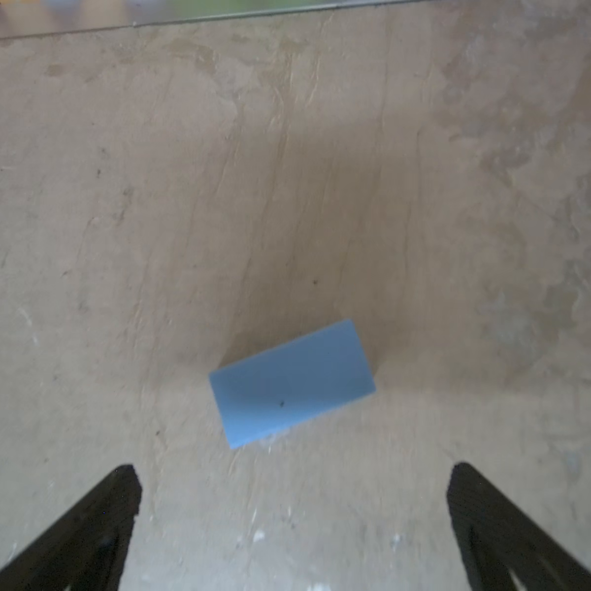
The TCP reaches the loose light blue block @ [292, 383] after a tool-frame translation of 0.000 m right, 0.001 m up and 0.038 m forward.
